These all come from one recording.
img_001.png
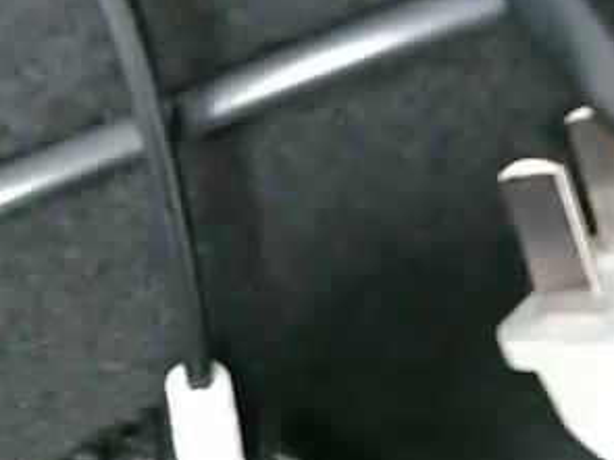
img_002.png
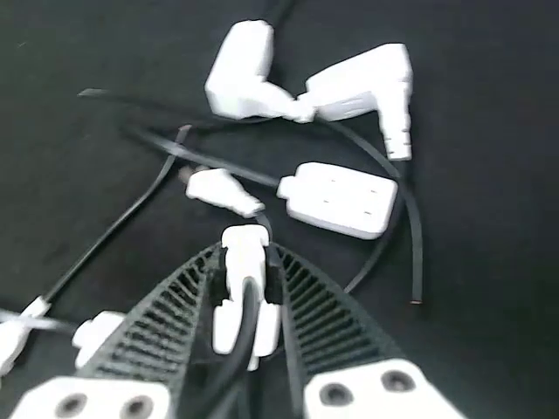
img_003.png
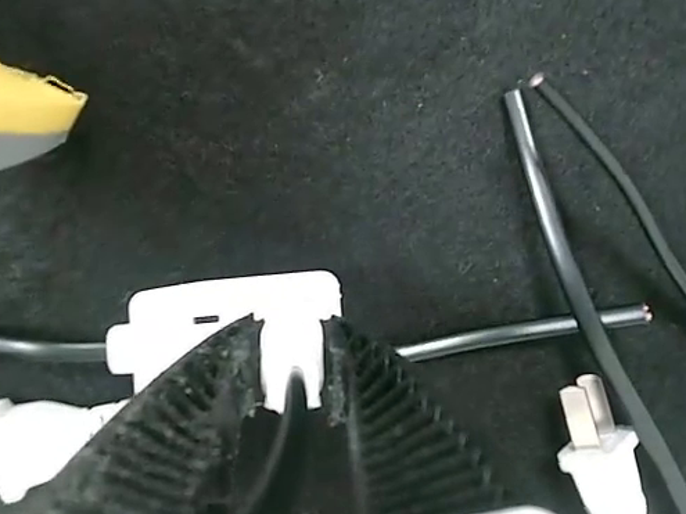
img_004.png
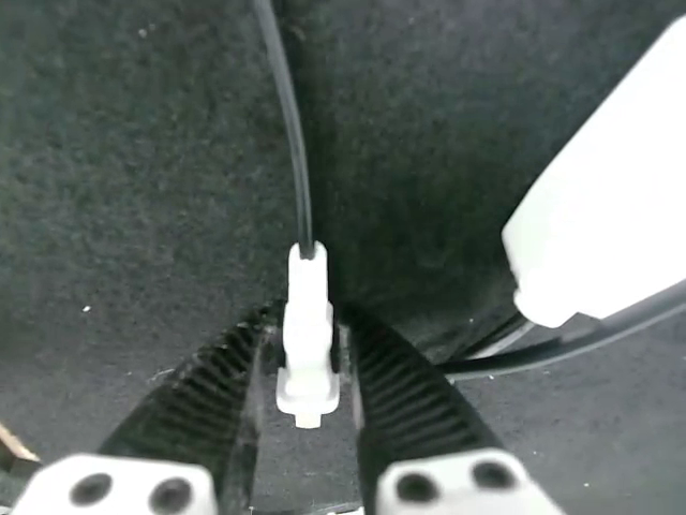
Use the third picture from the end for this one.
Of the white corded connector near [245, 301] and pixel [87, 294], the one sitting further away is pixel [87, 294].
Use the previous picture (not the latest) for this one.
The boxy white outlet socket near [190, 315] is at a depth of 14.6 centimeters.
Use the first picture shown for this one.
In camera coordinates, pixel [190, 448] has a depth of 10.8 centimeters.
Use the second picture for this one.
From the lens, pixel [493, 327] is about 19.1 centimeters away.
